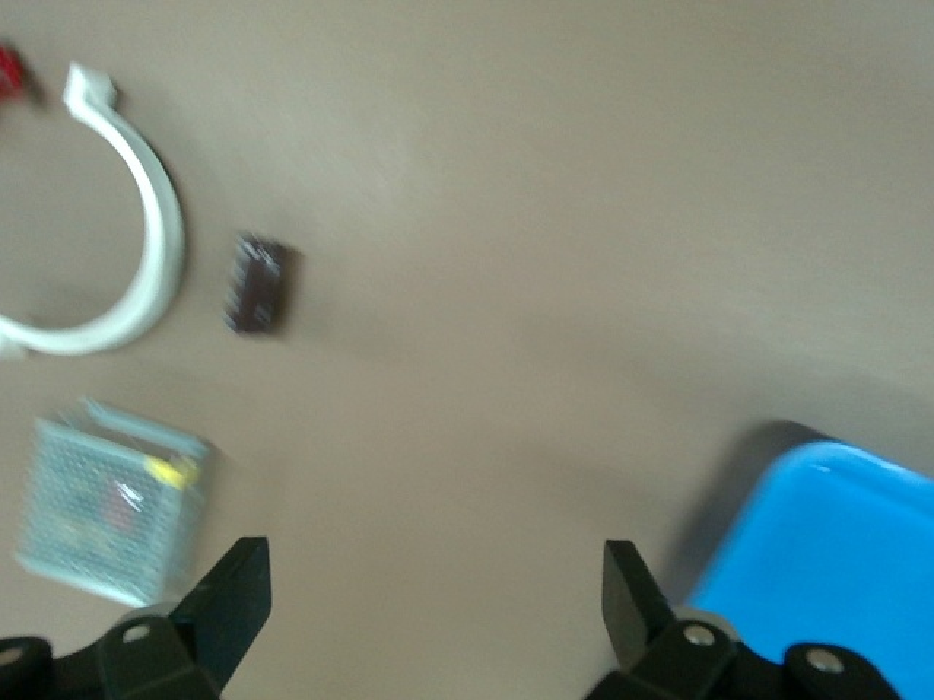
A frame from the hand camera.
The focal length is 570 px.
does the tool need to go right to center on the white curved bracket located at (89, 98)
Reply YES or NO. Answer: NO
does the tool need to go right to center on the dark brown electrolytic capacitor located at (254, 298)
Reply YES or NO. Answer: NO
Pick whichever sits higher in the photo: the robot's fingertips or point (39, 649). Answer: the robot's fingertips
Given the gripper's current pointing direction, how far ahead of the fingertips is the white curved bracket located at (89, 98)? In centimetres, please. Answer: 20.1 centimetres
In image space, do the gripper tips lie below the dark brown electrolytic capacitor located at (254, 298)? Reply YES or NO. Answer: YES
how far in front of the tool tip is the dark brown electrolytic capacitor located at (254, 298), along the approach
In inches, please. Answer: 7.7 inches
